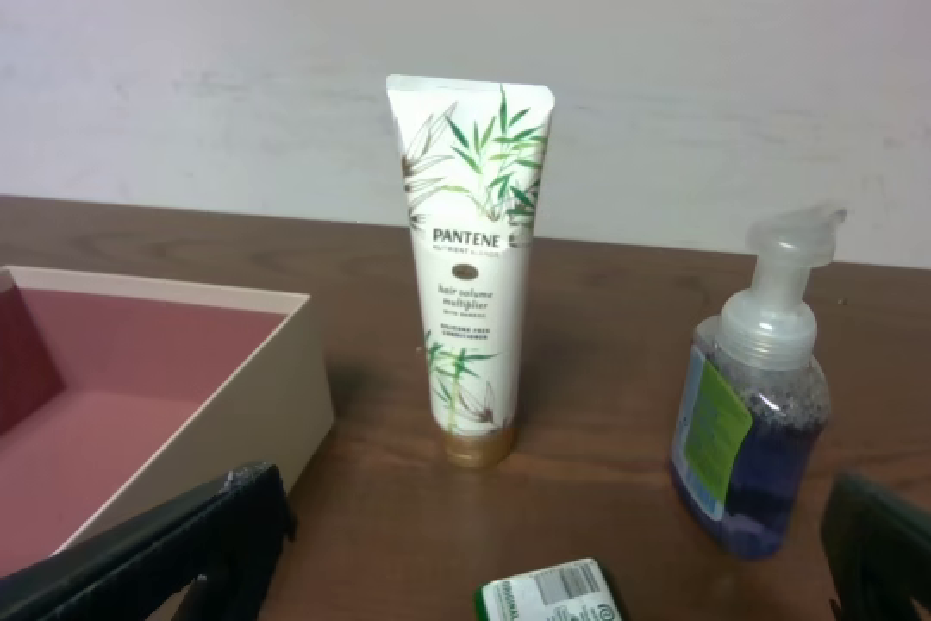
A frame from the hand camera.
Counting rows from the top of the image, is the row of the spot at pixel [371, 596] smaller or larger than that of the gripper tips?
larger
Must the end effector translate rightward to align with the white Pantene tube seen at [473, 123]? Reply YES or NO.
NO
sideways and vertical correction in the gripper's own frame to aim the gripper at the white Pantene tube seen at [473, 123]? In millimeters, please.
34 mm to the left; 43 mm up
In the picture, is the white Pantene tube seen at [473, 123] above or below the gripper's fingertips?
above
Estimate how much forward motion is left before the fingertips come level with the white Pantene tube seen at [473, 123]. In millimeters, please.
189 mm
